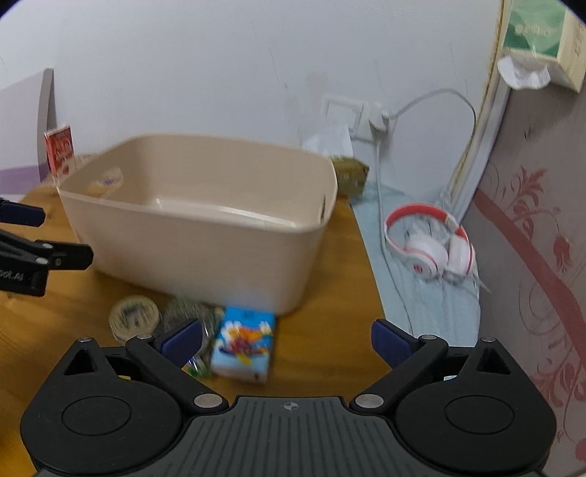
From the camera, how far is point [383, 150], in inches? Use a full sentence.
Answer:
The camera is separated from point [383, 150] by 24.0 inches.
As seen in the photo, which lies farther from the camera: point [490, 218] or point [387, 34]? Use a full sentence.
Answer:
Between point [490, 218] and point [387, 34], the object deeper in the scene is point [490, 218].
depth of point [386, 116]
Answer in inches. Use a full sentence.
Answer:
The range from the camera to point [386, 116] is 19.4 inches.
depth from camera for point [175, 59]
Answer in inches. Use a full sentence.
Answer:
Relative to the camera, point [175, 59] sits at a depth of 18.6 inches.
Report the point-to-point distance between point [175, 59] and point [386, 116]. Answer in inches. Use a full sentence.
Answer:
Point [386, 116] lies at a distance from point [175, 59] of about 19.5 inches.
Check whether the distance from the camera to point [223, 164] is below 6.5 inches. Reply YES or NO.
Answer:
NO
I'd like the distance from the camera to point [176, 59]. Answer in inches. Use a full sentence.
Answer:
In this image, the depth of point [176, 59] is roughly 18.7 inches.
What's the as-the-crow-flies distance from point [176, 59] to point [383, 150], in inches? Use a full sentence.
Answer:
distance from point [176, 59] to point [383, 150] is roughly 21.6 inches
